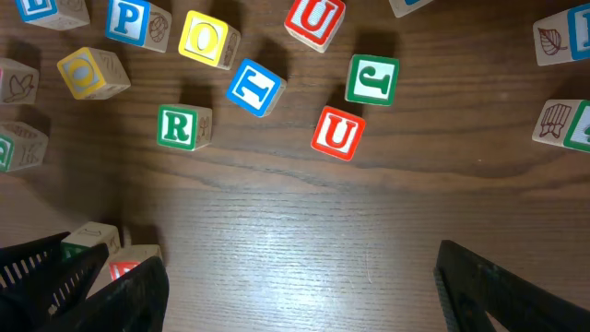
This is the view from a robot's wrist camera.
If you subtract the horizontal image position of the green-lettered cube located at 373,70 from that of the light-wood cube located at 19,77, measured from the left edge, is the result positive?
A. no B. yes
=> A
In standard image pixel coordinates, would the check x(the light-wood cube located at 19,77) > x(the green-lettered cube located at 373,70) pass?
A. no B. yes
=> A
